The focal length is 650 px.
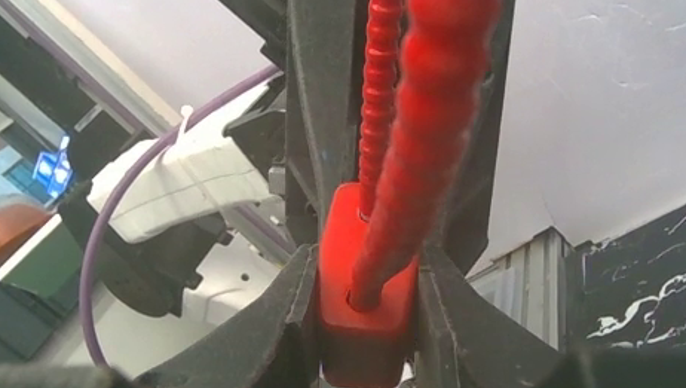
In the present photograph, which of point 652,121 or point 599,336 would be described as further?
point 652,121

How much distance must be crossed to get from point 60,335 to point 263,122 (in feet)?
7.637

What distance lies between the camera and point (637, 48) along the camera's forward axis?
631 millimetres

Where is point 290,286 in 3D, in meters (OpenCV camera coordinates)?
(-0.009, 0.016, 0.115)

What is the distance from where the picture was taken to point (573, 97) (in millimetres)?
679

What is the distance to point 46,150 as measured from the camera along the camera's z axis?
297.1 cm

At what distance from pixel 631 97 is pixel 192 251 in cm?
47.2

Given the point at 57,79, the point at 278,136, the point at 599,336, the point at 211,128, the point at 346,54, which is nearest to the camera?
the point at 346,54

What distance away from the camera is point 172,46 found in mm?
771

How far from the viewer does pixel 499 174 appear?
2.506ft

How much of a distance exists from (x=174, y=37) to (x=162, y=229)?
36.4cm

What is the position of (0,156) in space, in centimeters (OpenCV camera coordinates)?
(-148.1, -16.3, 286.2)

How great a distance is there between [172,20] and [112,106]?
0.443ft

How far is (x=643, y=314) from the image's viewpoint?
1.918 feet

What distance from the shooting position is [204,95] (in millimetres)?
800

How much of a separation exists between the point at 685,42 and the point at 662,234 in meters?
0.194

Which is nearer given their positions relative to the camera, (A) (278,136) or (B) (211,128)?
(A) (278,136)

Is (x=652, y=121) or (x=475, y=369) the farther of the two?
(x=652, y=121)

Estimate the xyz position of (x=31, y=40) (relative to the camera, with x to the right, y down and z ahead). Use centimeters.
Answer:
(-38.1, -18.9, 80.4)

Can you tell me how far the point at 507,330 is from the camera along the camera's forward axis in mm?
90

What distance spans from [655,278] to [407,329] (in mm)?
570

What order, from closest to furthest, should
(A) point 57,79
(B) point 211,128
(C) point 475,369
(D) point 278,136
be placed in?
(C) point 475,369, (D) point 278,136, (B) point 211,128, (A) point 57,79

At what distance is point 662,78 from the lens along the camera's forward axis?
641 mm
